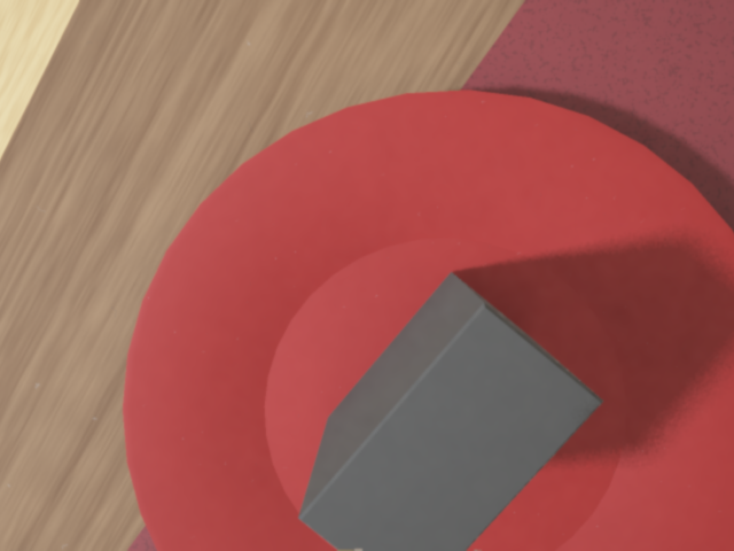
**Question:** How much distance separates the camera from the plate located at (529,243)? (in cm)
**Answer:** around 22.3 cm

**Question:** i need the depth for the box located at (442,431)
(in cm)
**Answer:** around 15.1 cm

**Question:** Please report the distance between the lens and the spot at pixel (638,255). (in cm)
**Answer:** around 21.6 cm

**Question:** I want to know how far the spot at pixel (627,266) is from the camera. (in cm)
**Answer:** around 21.8 cm

**Question:** What distance separates the spot at pixel (602,245) from the camera? (in cm)
**Answer:** around 21.8 cm

